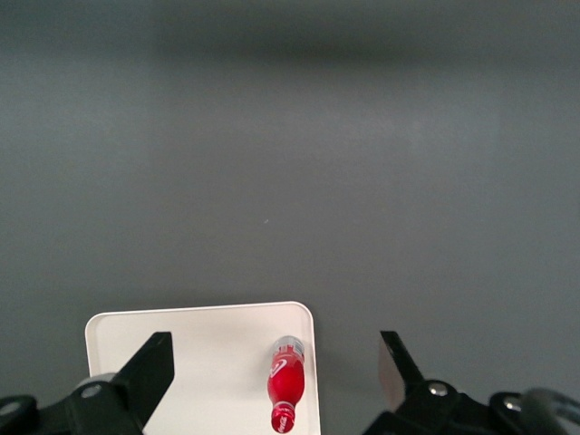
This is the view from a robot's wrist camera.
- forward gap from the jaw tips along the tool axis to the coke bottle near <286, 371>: 30.3 centimeters
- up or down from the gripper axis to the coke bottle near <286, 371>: down
